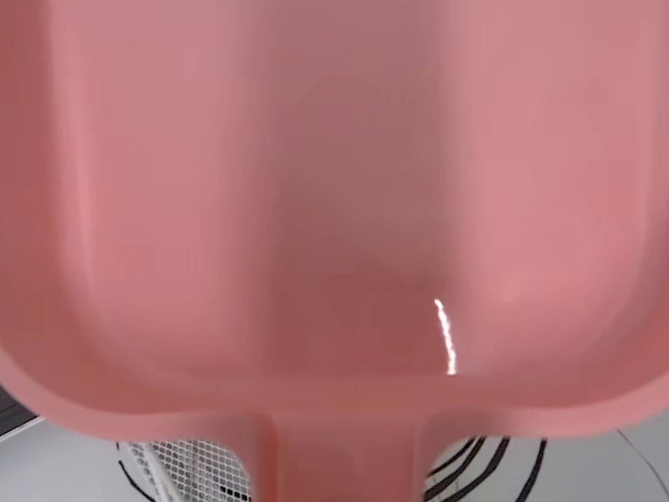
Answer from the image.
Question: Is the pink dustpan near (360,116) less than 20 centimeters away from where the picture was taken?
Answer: Yes.

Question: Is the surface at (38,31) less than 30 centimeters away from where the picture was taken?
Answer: Yes.

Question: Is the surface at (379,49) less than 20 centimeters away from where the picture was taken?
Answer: Yes.

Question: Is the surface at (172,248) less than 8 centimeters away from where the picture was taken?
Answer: No.

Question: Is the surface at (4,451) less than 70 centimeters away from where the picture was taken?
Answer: Yes.

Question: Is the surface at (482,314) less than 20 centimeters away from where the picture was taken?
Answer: Yes.

